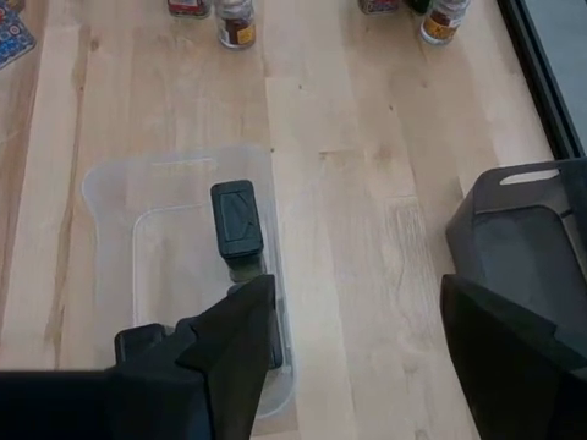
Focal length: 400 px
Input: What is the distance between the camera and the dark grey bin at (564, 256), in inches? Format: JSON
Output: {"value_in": 14.4}
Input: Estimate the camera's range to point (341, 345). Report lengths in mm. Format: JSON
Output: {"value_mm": 338}
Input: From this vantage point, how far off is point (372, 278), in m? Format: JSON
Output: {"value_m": 0.358}
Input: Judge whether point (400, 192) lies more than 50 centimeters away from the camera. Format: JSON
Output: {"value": false}
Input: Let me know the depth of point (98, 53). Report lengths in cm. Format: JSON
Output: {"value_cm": 44.3}
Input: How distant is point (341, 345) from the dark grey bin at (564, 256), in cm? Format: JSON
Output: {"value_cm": 23.6}
